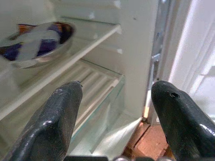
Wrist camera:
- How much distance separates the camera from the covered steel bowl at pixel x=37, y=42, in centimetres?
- The depth is 26.7 centimetres.
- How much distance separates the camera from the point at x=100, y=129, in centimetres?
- The depth is 49.8 centimetres.
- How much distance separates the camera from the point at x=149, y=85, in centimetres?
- The depth is 44.8 centimetres.
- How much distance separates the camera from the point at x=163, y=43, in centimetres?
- The depth is 32.5 centimetres.
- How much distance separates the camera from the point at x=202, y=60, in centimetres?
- The depth is 28.9 centimetres.
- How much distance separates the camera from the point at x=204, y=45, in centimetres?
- The depth is 26.9 centimetres.
